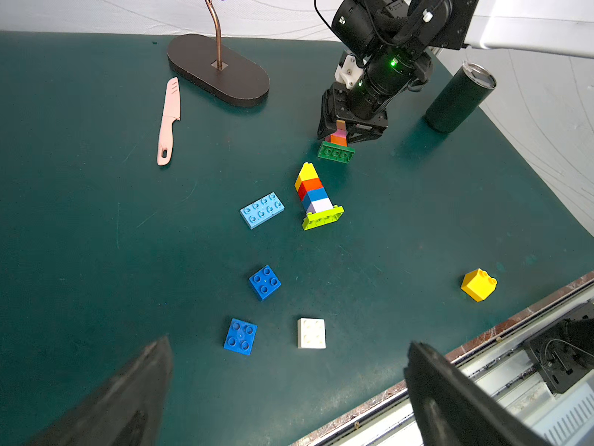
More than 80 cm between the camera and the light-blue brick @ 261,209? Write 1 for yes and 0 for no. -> 0
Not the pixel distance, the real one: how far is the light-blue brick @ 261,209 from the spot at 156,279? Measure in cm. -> 16.8
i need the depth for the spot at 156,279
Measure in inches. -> 12.5
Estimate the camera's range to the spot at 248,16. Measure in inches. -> 21.6
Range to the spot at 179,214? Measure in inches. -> 14.1
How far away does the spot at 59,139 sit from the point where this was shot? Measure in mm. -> 362
